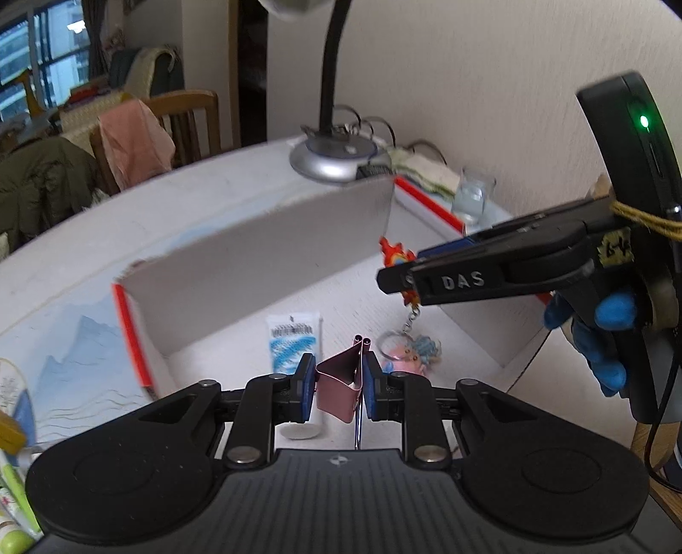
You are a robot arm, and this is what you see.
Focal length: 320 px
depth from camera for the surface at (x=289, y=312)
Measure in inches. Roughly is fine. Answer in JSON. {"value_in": 13}
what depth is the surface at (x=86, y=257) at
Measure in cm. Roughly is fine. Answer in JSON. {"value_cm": 35}
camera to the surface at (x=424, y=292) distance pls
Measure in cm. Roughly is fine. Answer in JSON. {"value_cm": 15}
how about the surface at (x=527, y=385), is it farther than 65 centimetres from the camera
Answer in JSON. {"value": false}
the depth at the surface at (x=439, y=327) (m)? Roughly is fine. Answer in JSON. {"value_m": 0.33}
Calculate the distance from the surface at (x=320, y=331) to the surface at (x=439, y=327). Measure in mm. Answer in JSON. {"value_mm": 127}
